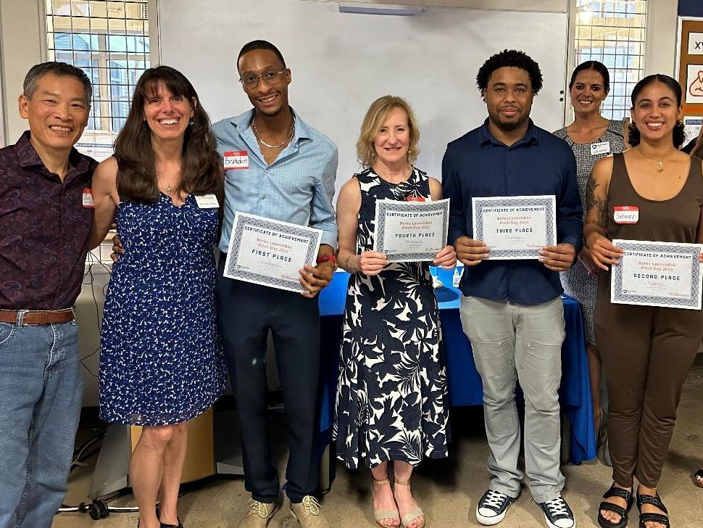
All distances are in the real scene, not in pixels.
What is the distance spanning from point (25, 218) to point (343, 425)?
1369mm

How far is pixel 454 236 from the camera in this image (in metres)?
2.37

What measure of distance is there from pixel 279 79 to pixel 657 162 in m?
1.41

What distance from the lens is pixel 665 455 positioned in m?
2.37

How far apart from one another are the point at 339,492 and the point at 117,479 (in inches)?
39.1

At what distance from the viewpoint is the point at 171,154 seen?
2064 mm

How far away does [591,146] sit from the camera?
9.73 feet

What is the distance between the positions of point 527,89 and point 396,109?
487 mm

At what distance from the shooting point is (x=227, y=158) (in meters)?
2.19

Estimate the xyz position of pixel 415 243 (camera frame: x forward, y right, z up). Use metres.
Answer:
(2.20, 0.23, 0.07)

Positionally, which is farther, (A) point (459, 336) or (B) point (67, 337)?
(A) point (459, 336)

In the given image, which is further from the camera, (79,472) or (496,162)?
(79,472)

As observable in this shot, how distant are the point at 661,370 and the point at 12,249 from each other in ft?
7.29

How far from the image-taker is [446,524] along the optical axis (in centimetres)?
248

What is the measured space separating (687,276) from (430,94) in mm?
2097

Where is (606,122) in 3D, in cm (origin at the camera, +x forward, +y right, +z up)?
(311, 130, 72)

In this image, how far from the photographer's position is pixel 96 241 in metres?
2.04

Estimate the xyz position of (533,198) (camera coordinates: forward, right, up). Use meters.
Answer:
(2.20, 0.66, 0.24)

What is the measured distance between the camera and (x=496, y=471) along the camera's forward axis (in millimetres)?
2586

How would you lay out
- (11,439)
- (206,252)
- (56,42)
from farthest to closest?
(56,42), (206,252), (11,439)

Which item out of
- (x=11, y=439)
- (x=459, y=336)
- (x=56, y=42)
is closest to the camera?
(x=11, y=439)

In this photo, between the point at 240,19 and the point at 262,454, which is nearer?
the point at 262,454

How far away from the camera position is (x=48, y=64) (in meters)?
1.82
